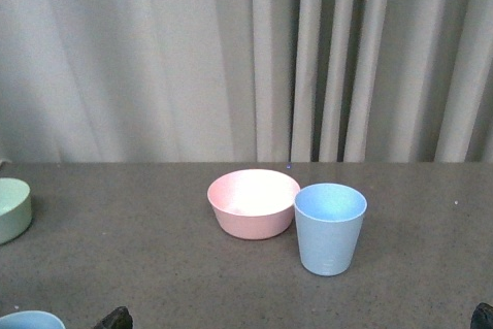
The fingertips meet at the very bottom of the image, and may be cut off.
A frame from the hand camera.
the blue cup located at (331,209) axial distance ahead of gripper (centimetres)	34.8
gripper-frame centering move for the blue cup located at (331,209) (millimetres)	right 67, then down 155
